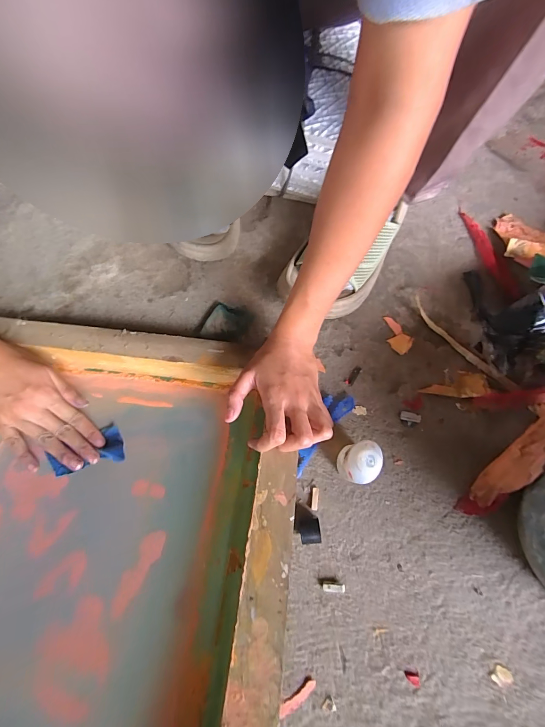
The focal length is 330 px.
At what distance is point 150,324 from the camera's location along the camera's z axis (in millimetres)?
430

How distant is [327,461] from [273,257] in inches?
11.09

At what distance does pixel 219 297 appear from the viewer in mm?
444

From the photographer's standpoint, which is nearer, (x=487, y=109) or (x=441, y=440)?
(x=487, y=109)

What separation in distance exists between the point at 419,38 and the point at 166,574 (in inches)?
16.24

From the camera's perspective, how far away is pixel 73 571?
0.956 ft

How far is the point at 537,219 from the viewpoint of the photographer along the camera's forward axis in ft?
1.51

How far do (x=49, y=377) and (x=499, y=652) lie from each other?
0.53m

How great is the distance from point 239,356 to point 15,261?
366 millimetres

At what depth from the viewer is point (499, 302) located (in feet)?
1.38

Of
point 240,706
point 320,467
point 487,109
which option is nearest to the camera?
point 240,706

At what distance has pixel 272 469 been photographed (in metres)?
0.31

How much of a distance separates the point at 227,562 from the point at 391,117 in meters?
0.36

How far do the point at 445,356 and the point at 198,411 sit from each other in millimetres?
307

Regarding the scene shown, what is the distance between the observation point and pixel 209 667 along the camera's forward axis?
0.26 m

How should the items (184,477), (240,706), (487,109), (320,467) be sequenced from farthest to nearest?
1. (320,467)
2. (184,477)
3. (487,109)
4. (240,706)

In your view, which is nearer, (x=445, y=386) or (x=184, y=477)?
(x=184, y=477)

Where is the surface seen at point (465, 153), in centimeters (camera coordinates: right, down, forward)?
(16.6, -18.1, 28.6)

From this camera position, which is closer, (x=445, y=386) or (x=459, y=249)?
(x=445, y=386)

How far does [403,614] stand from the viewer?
33.9 centimetres

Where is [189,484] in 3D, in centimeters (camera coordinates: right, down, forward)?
(-8.4, 12.2, 33.5)

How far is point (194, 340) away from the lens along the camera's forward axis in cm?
38.6

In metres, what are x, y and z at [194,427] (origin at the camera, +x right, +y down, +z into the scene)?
(-0.085, 0.071, 0.366)
